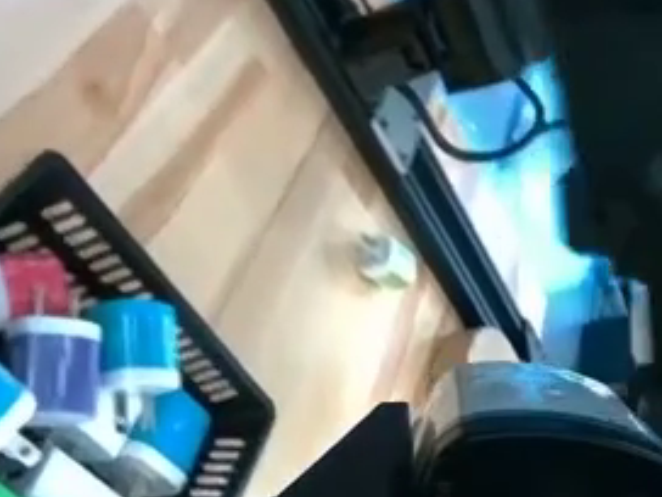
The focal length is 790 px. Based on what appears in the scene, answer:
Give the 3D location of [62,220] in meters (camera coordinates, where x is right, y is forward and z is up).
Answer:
(-0.102, 0.332, 0.010)

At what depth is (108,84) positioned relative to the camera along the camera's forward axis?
423 mm

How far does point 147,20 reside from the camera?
18.05 inches

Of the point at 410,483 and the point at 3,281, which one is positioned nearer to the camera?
the point at 410,483

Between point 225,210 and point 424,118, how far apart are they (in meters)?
0.203

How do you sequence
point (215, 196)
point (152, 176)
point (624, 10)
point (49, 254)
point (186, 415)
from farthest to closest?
point (215, 196) → point (152, 176) → point (186, 415) → point (49, 254) → point (624, 10)

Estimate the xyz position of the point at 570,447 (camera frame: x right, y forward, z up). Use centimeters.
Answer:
(2.4, 7.6, -2.0)

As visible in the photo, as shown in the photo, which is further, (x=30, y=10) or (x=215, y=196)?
(x=215, y=196)

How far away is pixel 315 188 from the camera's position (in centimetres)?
55.6

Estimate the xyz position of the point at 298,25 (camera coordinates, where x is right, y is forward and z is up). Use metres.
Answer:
(-0.019, 0.566, 0.151)

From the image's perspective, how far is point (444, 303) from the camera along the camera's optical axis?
0.680m

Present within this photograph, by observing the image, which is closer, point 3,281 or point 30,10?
point 3,281

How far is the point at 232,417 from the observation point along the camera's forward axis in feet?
1.240

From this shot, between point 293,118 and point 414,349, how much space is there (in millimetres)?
200

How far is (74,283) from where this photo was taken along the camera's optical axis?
34.0cm

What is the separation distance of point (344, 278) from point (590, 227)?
0.389 metres

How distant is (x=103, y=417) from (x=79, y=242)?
0.070 m

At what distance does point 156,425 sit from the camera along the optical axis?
0.343 metres

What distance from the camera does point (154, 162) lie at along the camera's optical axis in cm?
43.7

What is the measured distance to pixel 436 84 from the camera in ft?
2.210

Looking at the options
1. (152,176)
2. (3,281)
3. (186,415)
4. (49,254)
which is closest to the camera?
(3,281)

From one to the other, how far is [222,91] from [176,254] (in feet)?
0.387

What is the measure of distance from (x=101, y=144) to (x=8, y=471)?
16.8cm
